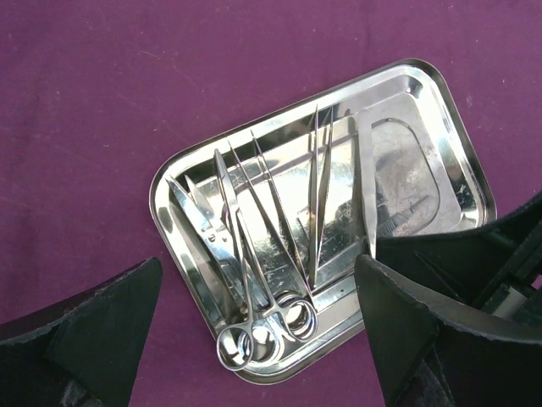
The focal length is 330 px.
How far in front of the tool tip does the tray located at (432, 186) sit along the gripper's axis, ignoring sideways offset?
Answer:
10.9 cm ahead.
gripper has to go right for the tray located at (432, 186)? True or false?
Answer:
true
